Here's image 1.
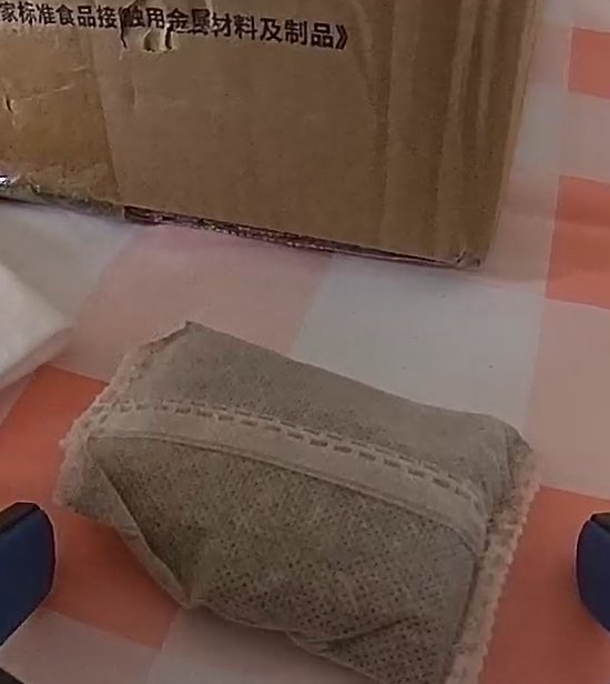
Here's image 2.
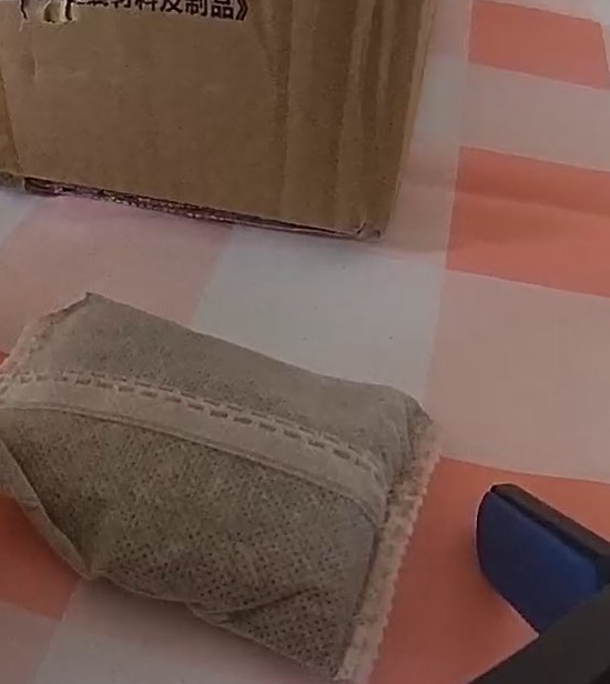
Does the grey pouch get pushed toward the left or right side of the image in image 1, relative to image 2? right
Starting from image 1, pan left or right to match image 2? right
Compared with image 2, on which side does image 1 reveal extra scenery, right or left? left
